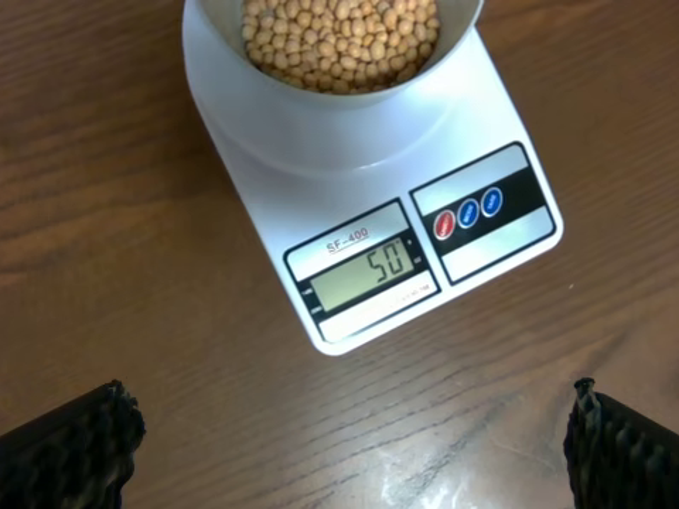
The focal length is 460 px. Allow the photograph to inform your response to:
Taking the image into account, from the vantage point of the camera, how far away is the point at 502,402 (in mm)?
257

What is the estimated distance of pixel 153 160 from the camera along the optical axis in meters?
0.26

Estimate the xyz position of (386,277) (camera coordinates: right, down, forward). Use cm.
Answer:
(2.5, 1.2, 24.1)

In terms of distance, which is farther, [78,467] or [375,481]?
[375,481]

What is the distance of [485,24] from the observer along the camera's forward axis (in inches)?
10.52

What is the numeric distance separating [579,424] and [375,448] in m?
0.18

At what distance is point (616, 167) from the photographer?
0.27 m

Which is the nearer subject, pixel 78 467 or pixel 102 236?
pixel 78 467

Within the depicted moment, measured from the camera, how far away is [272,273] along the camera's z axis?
25.6 cm

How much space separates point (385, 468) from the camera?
25.3 centimetres

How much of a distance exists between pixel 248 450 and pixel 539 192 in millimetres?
212

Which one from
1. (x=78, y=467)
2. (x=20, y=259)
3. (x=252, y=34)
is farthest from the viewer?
(x=20, y=259)

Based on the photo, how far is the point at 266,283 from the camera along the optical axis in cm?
25.6

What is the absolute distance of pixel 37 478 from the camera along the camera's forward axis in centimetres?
7.1

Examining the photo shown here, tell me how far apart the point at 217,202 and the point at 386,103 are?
10.7cm

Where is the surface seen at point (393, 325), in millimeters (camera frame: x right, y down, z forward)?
(29, 38, 242)

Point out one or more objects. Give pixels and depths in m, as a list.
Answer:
- display (365,272): 0.239 m

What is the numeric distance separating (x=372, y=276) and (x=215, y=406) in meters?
0.11
